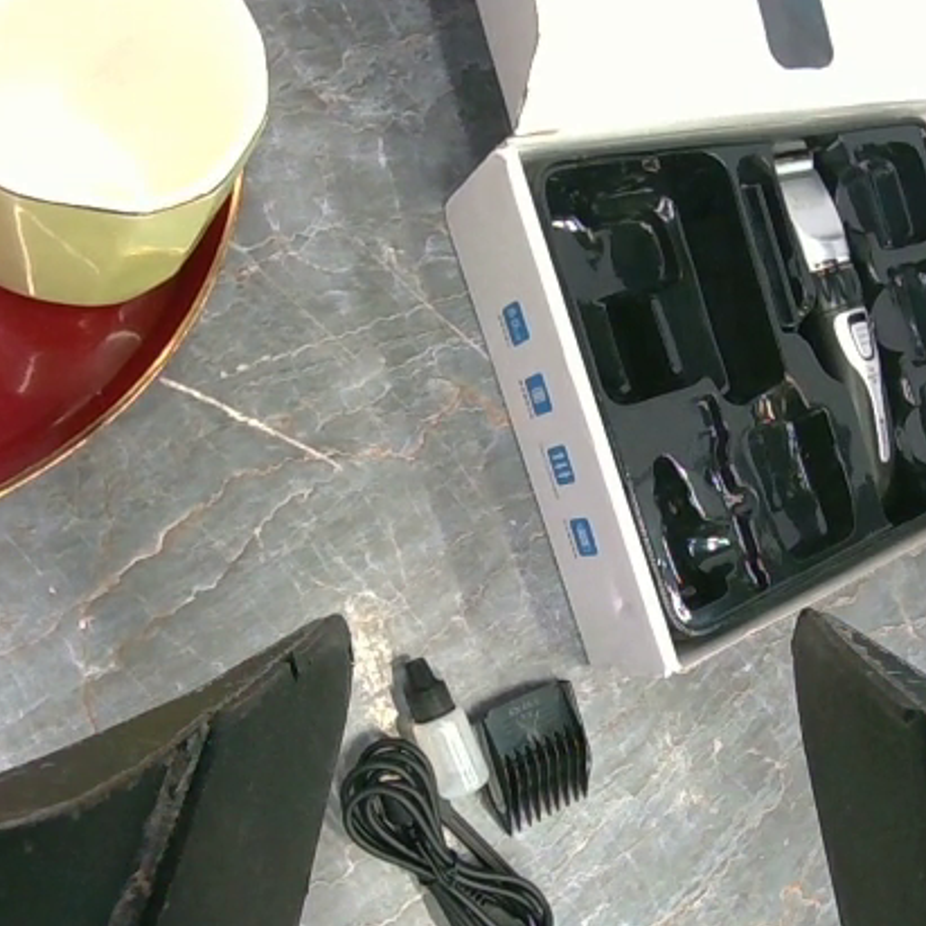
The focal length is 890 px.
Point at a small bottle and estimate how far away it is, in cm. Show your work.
Position in the image: (444, 735)
Edge pixels: (409, 664), (471, 792)
Size in pixels = √((471 - 409)² + (792 - 664)²) = 142 px
Real size ≈ 5.4 cm
Depth = focal length × real size / size in pixels = 890 × 5.4 / 142 = 33.8 cm
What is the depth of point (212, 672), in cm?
30.9
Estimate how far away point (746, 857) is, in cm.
42.4
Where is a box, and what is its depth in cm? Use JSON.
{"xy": [620, 70], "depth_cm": 34.1}
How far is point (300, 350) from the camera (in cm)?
33.3
